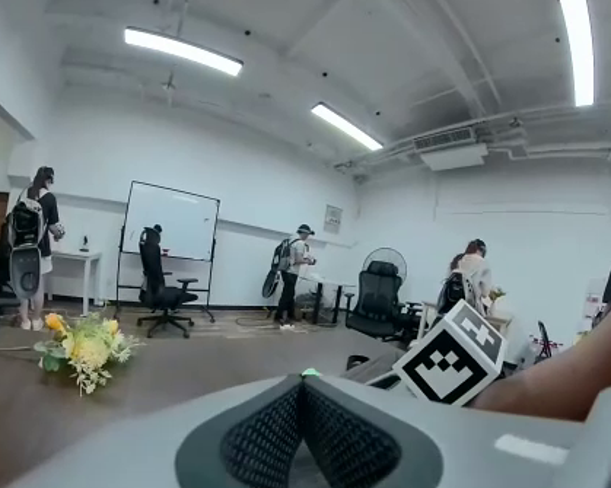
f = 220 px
Q1. Check which of pixel (427, 299) and pixel (165, 313) is farther from the camera.
[A] pixel (427, 299)
[B] pixel (165, 313)
A1. A

Q2. between pixel (436, 155) and pixel (131, 251) which is further from camera
[A] pixel (436, 155)
[B] pixel (131, 251)
A2. A

Q3. For pixel (254, 227) and pixel (172, 312), which is farther from the camera?
[A] pixel (254, 227)
[B] pixel (172, 312)
A3. A

